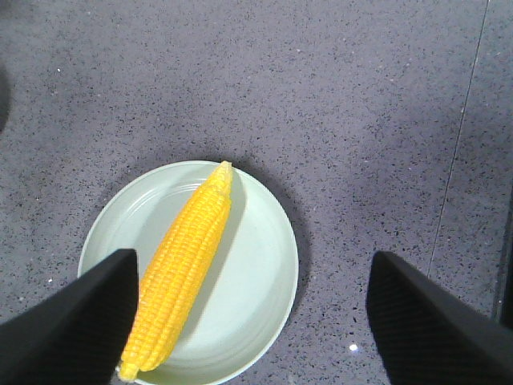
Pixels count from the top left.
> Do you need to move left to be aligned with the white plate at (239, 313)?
Yes.
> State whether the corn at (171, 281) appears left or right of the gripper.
left
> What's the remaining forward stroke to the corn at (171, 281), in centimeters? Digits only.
16.7
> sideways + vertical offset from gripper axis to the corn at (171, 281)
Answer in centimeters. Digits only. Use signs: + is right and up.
(-6.5, -11.8)
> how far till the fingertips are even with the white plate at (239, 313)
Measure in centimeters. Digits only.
17.9
